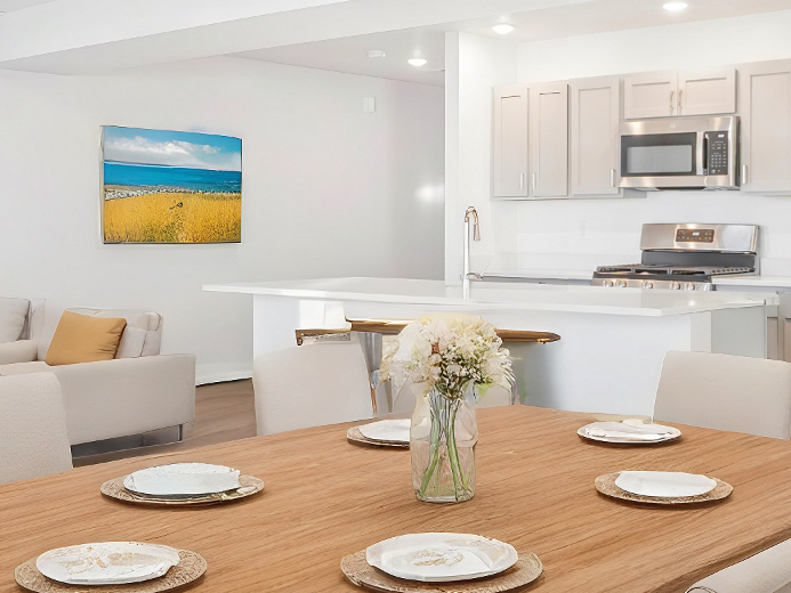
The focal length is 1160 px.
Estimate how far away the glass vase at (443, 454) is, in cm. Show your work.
Edge pixels: (438, 392), (435, 503)
True size ≈ 19.2 cm
Size in the image = √((438 - 435)² + (503 - 392)²) = 111 px
Distance from the camera = focal length · true size / size in the image = 1160 · 19.2 / 111 = 200.6 cm
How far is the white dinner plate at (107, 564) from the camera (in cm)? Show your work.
Edge pixels: (35, 561), (179, 561)
True size ≈ 19.8 cm
Size in the image = 179 - 35 = 144 px
Distance from the camera = focal length · true size / size in the image = 1160 · 19.8 / 144 = 159.5 cm
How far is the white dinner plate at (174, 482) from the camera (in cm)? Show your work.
Edge pixels: (123, 487), (239, 478)
True size ≈ 21.1 cm
Size in the image = √((239 - 123)² + (487 - 478)²) = 116 px
Distance from the camera = focal length · true size / size in the image = 1160 · 21.1 / 116 = 211.0 cm
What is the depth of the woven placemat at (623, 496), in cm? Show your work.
Edge pixels: (593, 484), (731, 495)
True size ≈ 24.4 cm
Size in the image = √((731 - 593)² + (495 - 484)²) = 138 px
Distance from the camera = focal length · true size / size in the image = 1160 · 24.4 / 138 = 205.1 cm
